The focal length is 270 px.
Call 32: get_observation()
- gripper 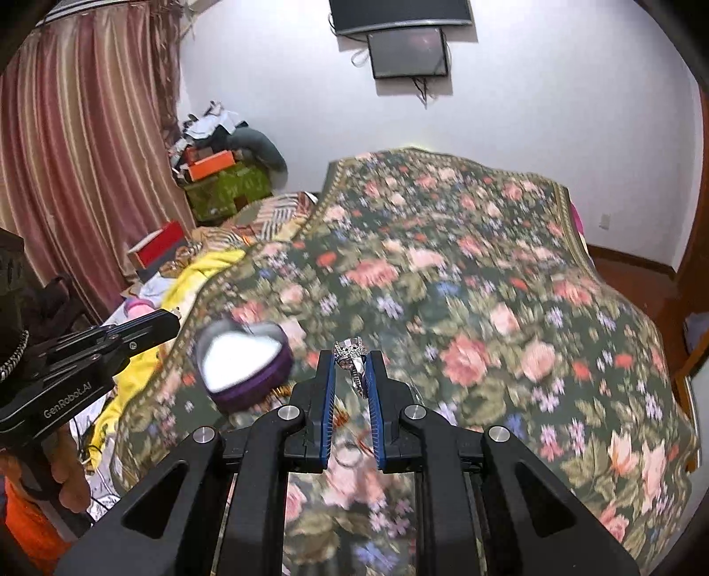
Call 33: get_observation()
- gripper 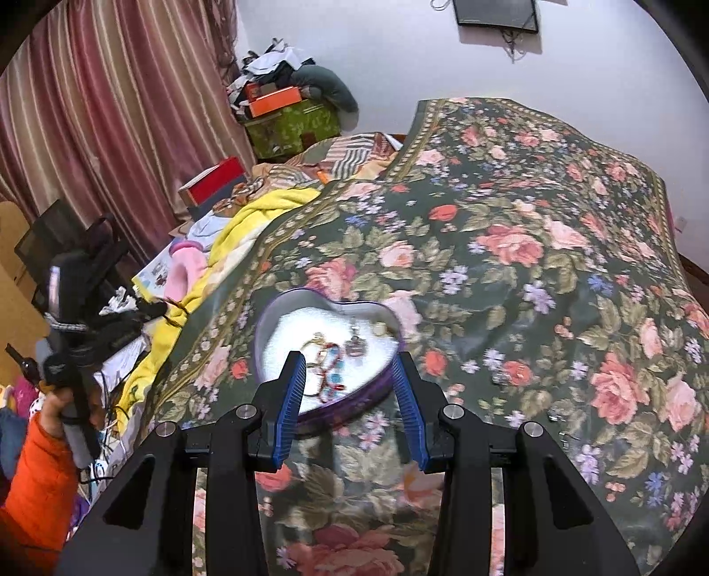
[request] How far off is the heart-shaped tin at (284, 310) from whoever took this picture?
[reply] 202 mm
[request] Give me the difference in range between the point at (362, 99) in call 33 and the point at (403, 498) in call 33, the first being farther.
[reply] 1252 mm
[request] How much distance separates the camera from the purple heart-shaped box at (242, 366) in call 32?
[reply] 245 mm
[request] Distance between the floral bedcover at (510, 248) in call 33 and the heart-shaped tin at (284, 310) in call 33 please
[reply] 195 mm
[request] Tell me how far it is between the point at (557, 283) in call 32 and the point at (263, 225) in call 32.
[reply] 1042 mm
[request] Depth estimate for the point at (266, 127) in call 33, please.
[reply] 1358 mm
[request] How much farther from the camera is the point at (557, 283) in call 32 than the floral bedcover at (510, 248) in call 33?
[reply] 73 mm
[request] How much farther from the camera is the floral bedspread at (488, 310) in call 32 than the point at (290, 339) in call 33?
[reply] 78 mm
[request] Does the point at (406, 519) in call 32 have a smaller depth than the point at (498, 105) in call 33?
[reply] yes
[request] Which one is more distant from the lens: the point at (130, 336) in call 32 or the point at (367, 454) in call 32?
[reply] the point at (367, 454) in call 32
